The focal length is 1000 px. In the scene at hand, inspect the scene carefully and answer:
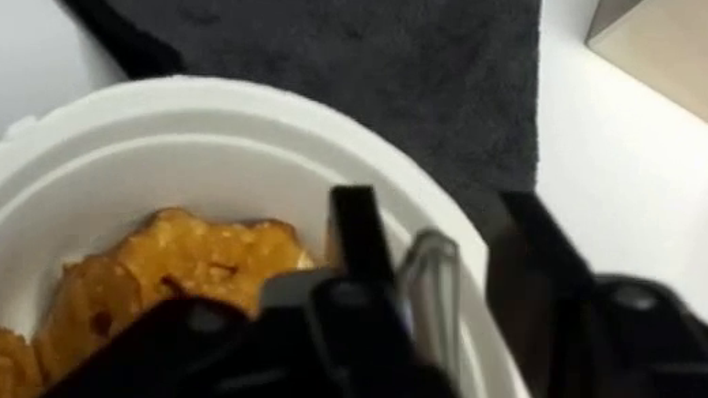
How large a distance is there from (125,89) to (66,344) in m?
0.06

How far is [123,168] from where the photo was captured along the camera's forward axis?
0.779ft

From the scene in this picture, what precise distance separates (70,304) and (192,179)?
0.142 ft

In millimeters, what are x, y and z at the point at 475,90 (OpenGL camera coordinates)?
(39, 36, -331)

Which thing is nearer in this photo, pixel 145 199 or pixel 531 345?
pixel 531 345

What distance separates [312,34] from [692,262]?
0.15m

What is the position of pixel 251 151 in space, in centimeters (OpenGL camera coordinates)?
(-2.6, 1.2, -24.6)

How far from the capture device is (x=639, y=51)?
0.37 metres

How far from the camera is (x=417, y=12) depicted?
0.34 meters

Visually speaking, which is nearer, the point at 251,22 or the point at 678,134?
the point at 251,22

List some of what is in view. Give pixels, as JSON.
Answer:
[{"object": "spoon", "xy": [435, 293]}]

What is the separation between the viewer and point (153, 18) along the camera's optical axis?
0.981ft

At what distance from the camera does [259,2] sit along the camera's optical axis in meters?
0.32

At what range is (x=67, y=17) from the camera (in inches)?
11.63

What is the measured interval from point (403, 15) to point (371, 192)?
182 millimetres

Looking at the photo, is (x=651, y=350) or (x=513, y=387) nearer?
(x=651, y=350)

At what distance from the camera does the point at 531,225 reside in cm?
15.6

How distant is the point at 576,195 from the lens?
1.148ft
